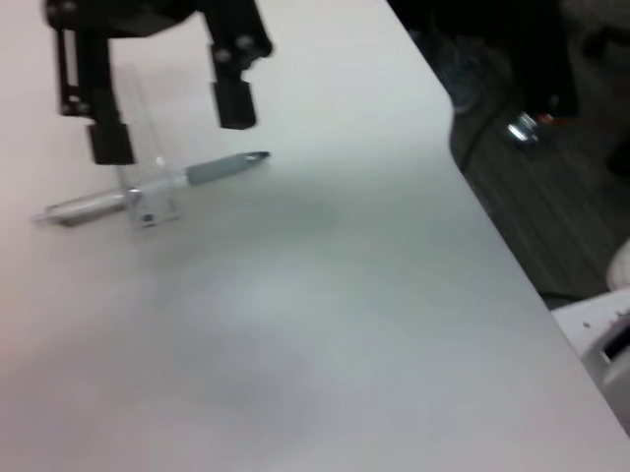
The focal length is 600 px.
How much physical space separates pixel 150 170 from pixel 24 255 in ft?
0.289

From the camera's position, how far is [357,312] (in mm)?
337

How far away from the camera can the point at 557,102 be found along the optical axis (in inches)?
55.19

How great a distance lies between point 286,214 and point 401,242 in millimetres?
72

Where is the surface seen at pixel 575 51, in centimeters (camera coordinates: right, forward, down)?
(73.7, 167.4, -51.7)

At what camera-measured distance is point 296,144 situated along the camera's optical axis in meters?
0.408

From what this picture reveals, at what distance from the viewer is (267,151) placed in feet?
1.289

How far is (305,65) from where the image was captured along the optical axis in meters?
0.454

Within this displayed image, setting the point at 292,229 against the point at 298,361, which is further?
the point at 292,229

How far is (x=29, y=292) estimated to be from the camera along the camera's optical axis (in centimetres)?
33.9

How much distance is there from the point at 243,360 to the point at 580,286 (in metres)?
1.112

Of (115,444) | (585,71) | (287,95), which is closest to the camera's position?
(115,444)

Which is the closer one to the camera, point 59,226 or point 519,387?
point 519,387

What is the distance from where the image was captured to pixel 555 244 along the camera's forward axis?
1.313 m

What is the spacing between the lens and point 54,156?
15.58 inches

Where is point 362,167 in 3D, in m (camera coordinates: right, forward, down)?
(0.036, 0.397, -0.047)

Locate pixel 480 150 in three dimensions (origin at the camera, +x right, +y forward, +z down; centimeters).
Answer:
(41.7, 145.7, -21.1)

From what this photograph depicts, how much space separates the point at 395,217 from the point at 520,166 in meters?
1.158

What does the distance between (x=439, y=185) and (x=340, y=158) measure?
6.8cm

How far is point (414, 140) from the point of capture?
0.412m

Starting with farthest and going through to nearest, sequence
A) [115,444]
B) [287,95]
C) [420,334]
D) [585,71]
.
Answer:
[585,71] > [287,95] > [420,334] > [115,444]

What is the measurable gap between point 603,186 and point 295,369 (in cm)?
130.4
